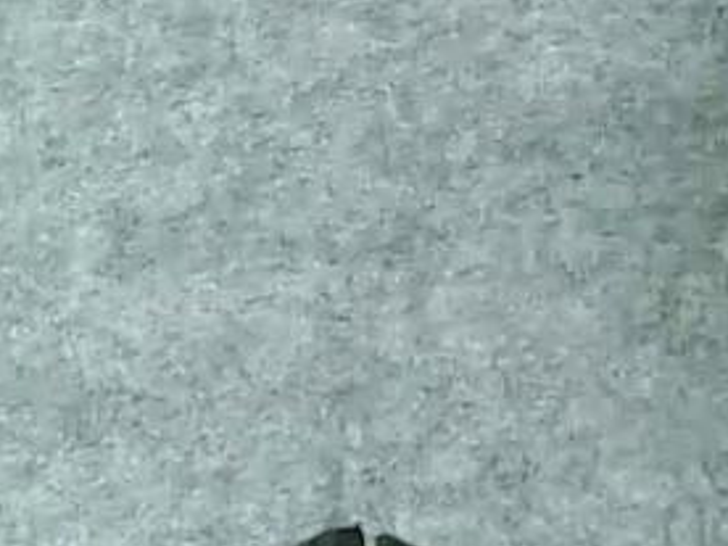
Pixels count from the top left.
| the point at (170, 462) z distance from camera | 0.294m |
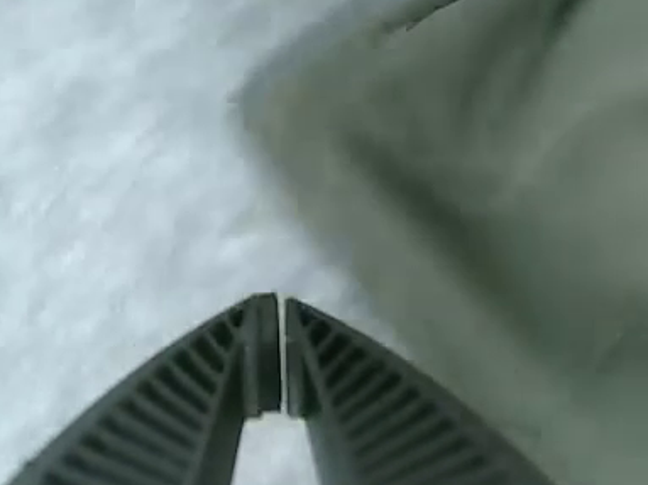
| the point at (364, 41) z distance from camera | 0.205m |
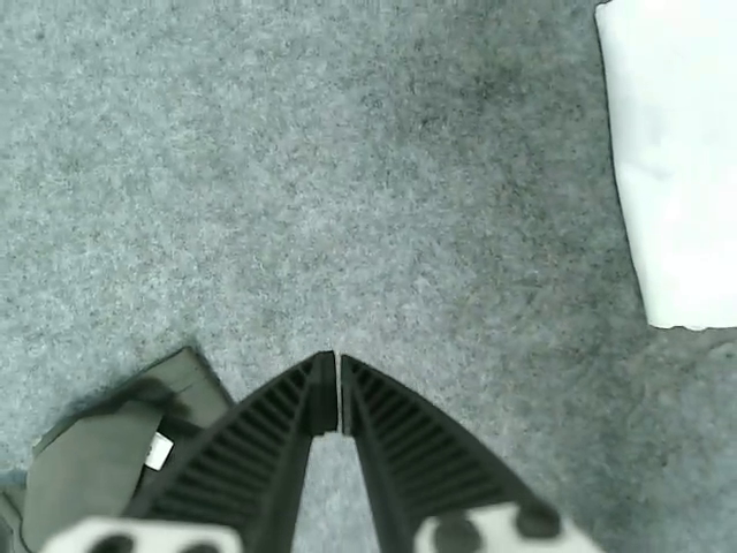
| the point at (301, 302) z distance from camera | 0.257m |
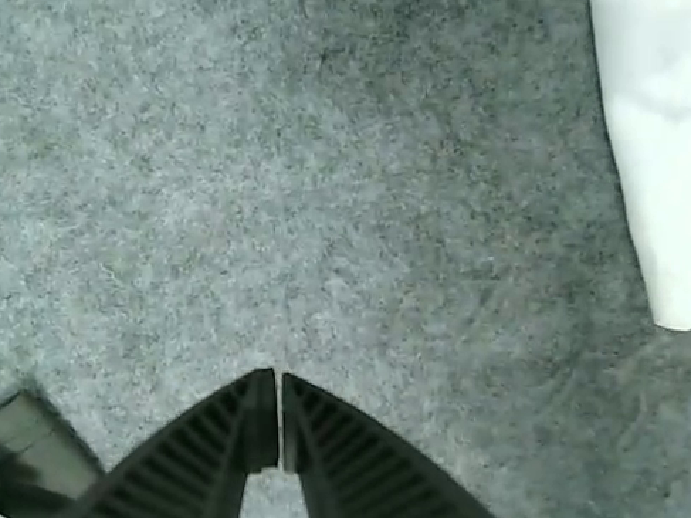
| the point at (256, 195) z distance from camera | 0.220m |
